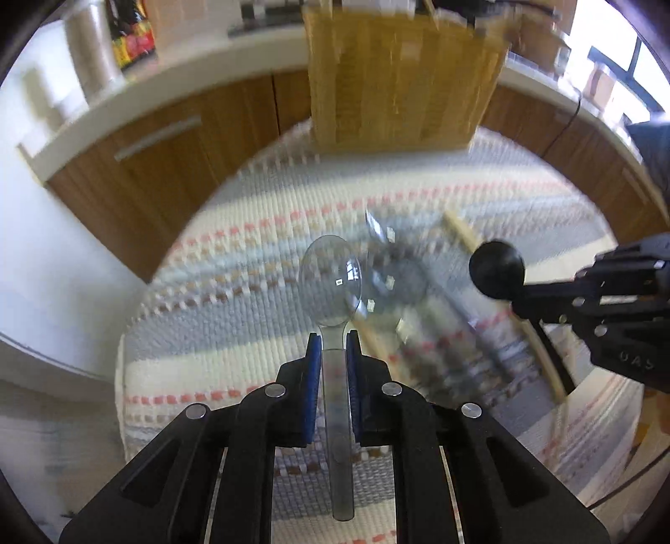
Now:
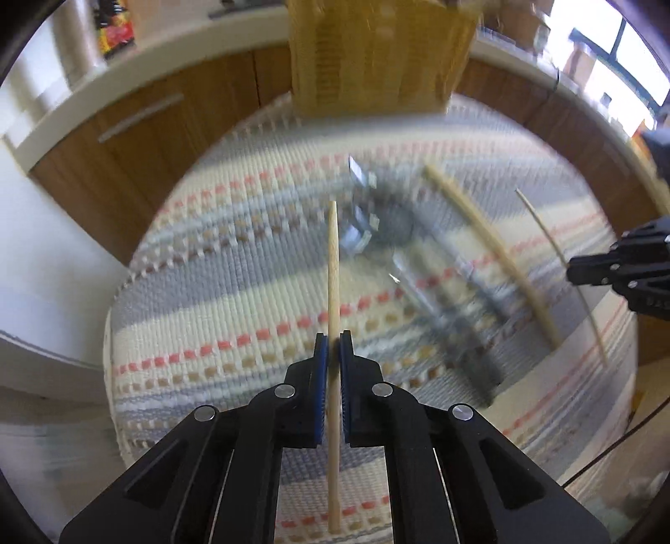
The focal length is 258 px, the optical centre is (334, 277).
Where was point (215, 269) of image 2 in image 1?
[228, 317]
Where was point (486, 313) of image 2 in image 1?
[492, 373]
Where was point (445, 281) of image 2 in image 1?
[454, 341]
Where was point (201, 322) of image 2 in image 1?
[212, 368]
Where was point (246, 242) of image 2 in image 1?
[259, 292]
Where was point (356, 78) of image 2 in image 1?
[377, 114]
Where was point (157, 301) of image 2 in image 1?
[170, 341]
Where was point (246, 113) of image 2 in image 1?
[266, 139]
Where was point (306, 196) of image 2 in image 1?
[321, 245]
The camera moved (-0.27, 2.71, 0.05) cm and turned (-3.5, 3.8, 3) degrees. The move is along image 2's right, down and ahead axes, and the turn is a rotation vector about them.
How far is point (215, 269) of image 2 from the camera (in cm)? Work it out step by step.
In image 1: (228, 317)
Lens distortion: too large to triangulate
Depth by eye ≈ 16.2 cm
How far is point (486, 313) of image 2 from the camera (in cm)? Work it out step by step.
In image 1: (492, 373)
Lens distortion: too large to triangulate
Depth by eye ≈ 15.8 cm
